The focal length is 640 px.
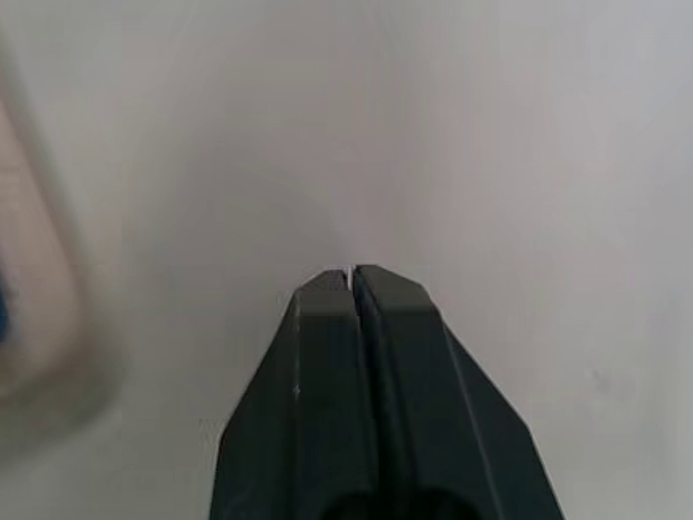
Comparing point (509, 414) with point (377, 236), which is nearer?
point (509, 414)

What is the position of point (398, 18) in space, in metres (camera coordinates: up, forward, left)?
(0.048, 0.123, -0.010)

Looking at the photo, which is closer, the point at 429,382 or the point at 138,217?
the point at 429,382

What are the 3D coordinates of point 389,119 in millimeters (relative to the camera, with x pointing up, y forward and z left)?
(26, 116, -8)

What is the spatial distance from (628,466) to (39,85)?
109 mm

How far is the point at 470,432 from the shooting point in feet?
0.21

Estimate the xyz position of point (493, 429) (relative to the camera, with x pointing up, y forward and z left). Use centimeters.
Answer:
(-1.7, 6.6, -1.5)

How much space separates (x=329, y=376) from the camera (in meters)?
0.07

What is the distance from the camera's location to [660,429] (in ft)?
0.35

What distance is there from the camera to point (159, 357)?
88mm

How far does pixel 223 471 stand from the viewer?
0.06m

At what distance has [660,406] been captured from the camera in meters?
0.11

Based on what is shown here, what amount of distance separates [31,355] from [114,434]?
0.01m

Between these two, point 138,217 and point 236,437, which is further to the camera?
point 138,217

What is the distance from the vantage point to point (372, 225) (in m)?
0.11

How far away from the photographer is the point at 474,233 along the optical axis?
0.366 ft

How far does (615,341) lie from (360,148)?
5.5 cm

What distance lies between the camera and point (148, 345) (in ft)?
0.29

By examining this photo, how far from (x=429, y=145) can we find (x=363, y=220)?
0.067 feet

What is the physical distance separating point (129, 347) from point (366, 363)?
0.117 ft
